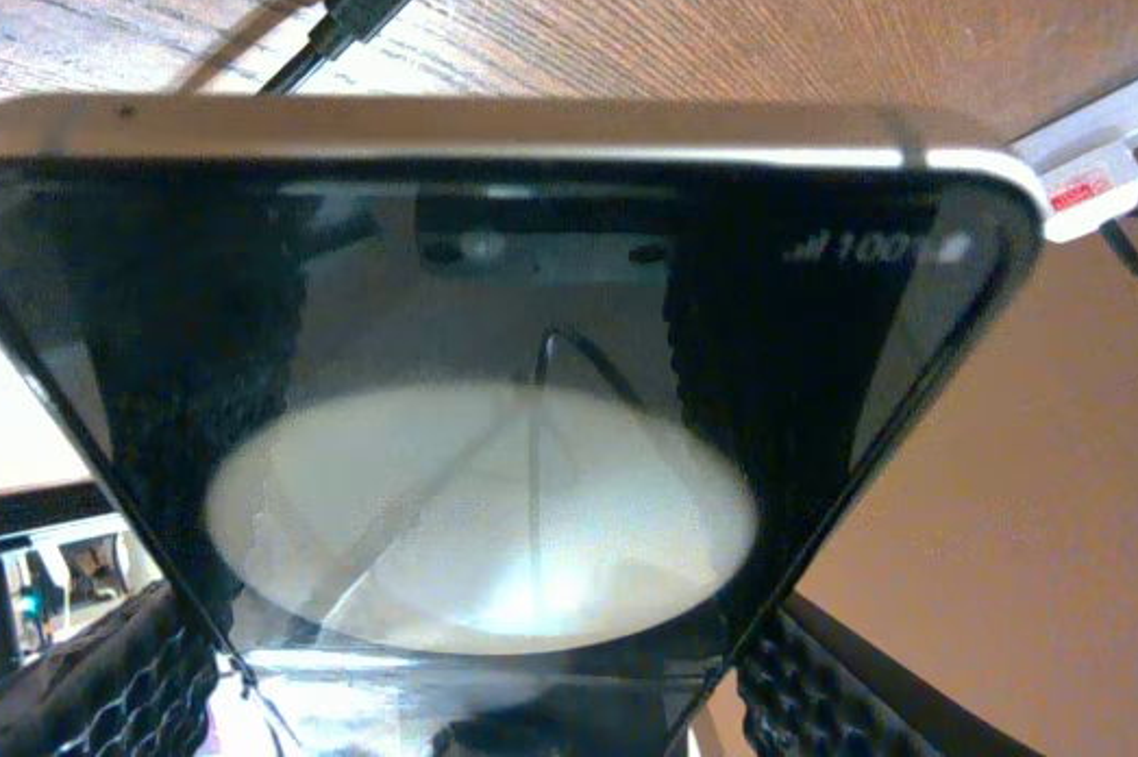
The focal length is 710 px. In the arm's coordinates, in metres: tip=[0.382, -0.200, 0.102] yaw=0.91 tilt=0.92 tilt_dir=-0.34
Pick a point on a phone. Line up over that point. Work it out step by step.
Phone: pixel (486, 364)
Going straight down, the gripper lands at: (483, 616)
Offset right in the picture ≈ 0.009 m
Offset up in the picture ≈ 0.042 m
Picture right, in the arm's axes = (cos(yaw), sin(yaw)) = (cos(0.91), sin(0.91)) = (0.614, 0.790)
Picture up, in the arm's axes = (-sin(yaw), cos(yaw)) = (-0.790, 0.614)
Move = offset right × picture right + offset up × picture up = 0.009 × (0.614, 0.790) + 0.042 × (-0.790, 0.614) = (-0.028, 0.033) m
New position = tip + move = (0.382, -0.200) + (-0.028, 0.033) = (0.354, -0.167) m
Length of the move = √((-0.028)² + 0.033²) = 0.043 m
Lined up already (within 0.02 m)? 0.043 ≥ 0.02, so no
